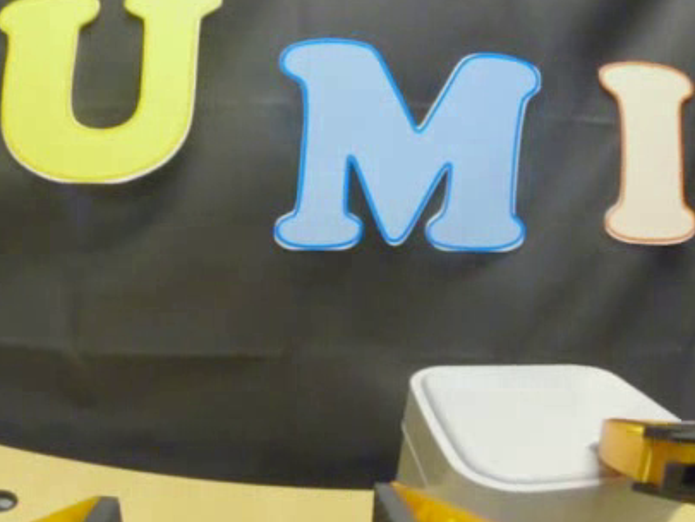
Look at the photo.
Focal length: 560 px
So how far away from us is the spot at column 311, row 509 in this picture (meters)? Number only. 0.996
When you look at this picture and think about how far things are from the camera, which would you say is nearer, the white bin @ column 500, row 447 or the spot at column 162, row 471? white bin @ column 500, row 447
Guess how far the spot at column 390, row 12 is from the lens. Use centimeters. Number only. 100.6
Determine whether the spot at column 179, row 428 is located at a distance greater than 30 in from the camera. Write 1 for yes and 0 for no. 1
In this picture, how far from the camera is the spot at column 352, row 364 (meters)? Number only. 1.066
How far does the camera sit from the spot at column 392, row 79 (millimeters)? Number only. 1017
